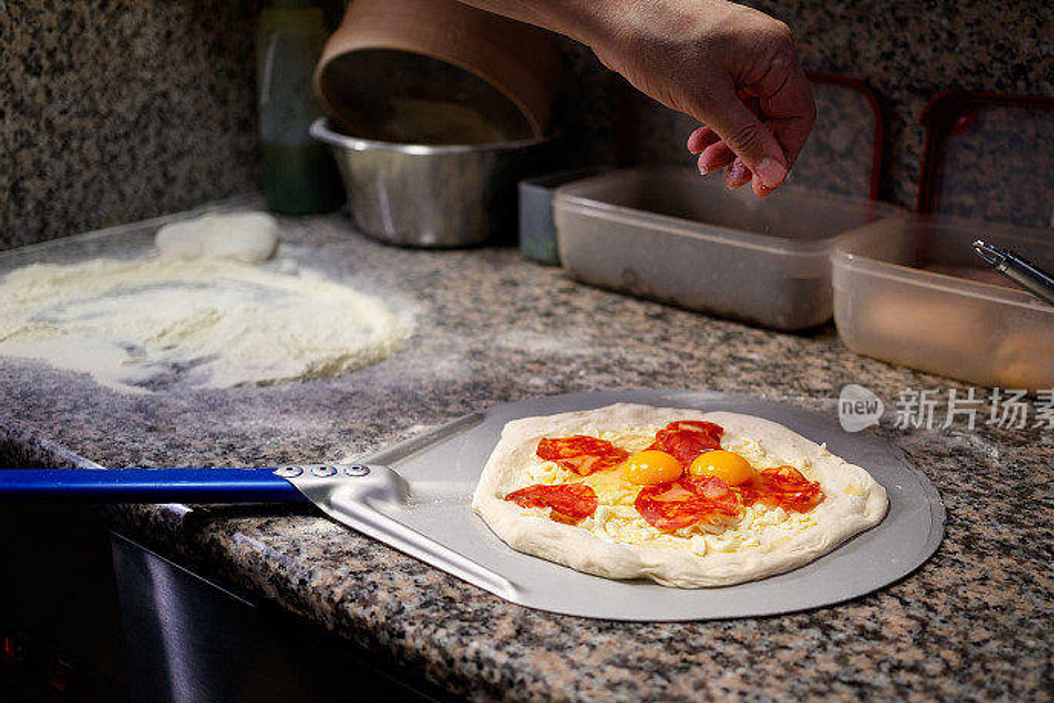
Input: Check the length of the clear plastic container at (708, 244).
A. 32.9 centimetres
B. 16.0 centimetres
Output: A. 32.9 centimetres
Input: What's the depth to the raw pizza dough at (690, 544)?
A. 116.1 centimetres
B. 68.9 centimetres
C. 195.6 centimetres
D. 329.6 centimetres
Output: A. 116.1 centimetres
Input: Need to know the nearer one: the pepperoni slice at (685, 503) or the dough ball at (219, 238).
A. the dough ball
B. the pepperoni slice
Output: B. the pepperoni slice
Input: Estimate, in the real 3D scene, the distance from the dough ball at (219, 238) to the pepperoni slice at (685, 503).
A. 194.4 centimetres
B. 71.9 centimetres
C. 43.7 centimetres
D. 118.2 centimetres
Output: B. 71.9 centimetres
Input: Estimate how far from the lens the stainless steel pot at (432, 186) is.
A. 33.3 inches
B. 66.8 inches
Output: B. 66.8 inches
